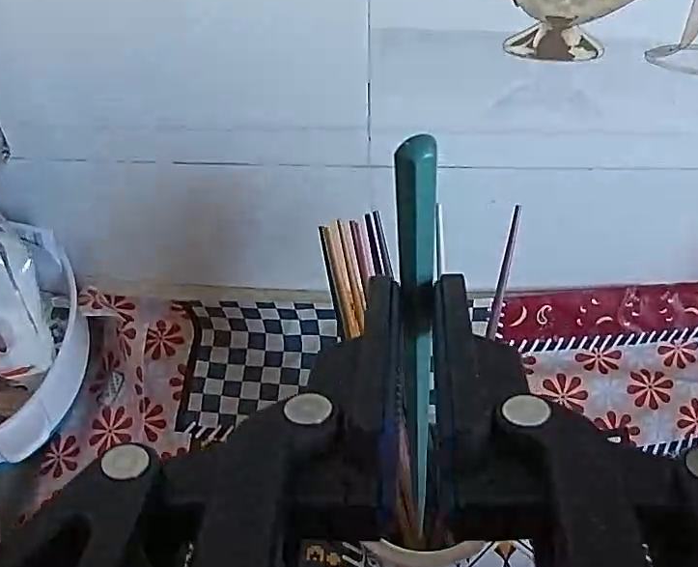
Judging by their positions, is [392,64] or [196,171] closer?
[392,64]

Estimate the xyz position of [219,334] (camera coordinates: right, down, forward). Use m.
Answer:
(-0.107, 0.045, 0.487)

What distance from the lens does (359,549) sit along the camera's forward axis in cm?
38.2

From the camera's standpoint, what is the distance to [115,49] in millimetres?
297

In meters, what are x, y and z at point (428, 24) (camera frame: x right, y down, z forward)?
(0.039, -0.129, 0.275)

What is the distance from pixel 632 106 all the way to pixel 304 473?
1.018 feet

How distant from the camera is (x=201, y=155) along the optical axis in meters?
0.358

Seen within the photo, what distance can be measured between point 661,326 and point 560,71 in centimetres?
26.0

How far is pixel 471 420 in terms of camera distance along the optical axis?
8.3cm

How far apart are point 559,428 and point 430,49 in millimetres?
254

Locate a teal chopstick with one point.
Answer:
[416,219]

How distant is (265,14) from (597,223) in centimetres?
26.2

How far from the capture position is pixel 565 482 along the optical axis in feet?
0.221

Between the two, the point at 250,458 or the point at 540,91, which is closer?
the point at 250,458

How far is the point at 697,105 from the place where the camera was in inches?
11.84

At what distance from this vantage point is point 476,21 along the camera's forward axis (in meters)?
0.272

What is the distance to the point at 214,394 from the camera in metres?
0.457

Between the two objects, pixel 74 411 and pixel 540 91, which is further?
pixel 74 411
